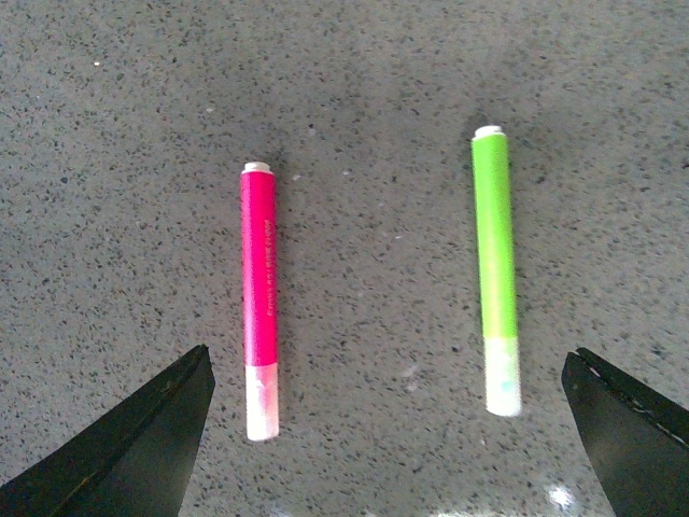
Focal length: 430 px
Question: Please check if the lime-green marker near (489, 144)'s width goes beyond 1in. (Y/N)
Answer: N.

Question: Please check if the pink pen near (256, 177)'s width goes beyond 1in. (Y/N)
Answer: N.

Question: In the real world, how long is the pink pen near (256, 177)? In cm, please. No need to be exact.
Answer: 13cm.

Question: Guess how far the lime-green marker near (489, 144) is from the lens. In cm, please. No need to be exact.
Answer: 19cm.

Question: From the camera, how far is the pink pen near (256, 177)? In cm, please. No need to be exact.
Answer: 20cm.

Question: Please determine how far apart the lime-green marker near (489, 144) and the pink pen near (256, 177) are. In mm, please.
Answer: 108mm.

